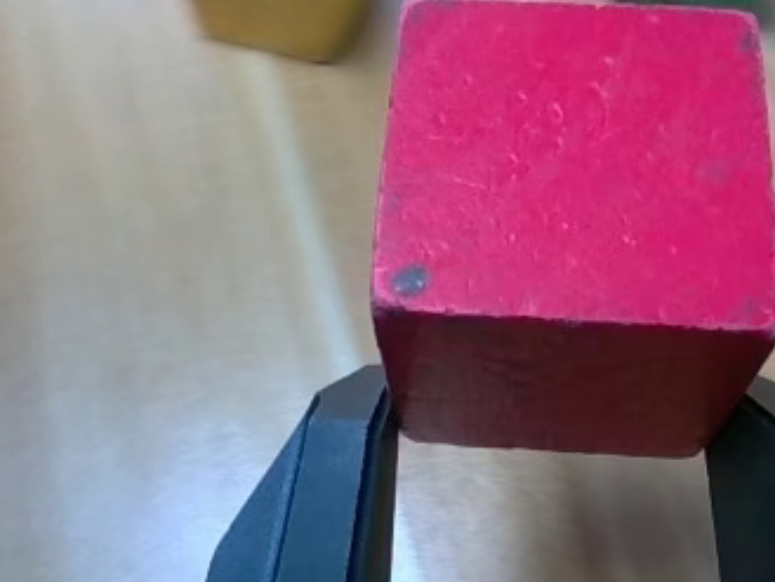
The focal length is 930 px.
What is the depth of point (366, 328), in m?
0.21
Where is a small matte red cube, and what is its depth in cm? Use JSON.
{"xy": [580, 260], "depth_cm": 9.0}
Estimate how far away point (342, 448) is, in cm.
10.4
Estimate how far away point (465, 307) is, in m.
0.09
